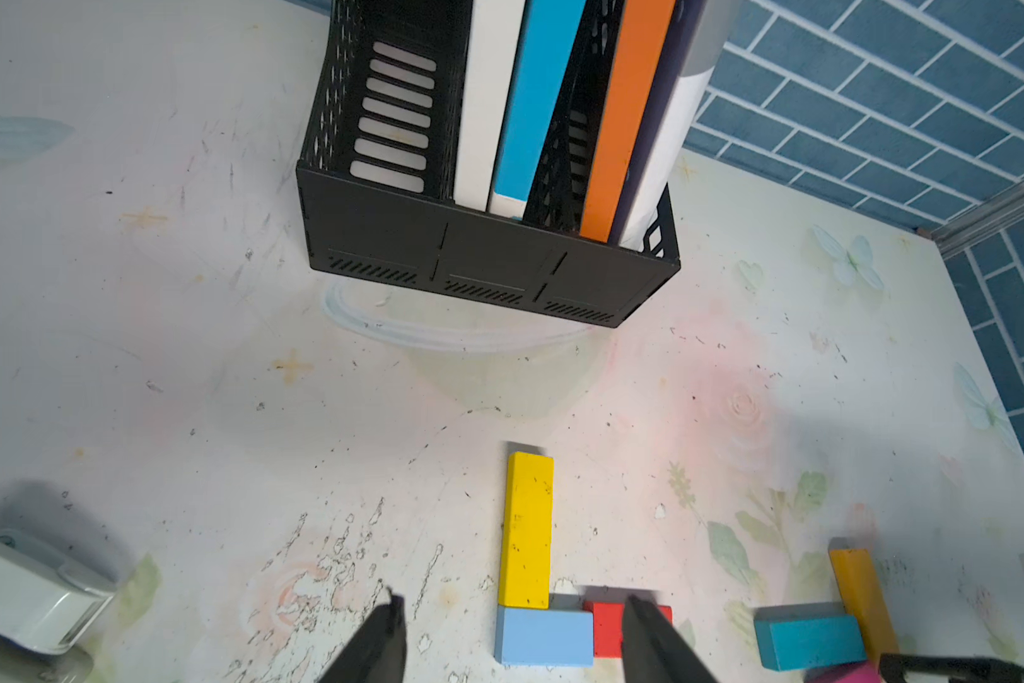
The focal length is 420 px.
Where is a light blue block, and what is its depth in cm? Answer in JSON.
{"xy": [543, 637], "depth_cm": 25.7}
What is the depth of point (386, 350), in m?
0.303
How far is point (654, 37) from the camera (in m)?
0.195
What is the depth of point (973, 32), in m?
0.410
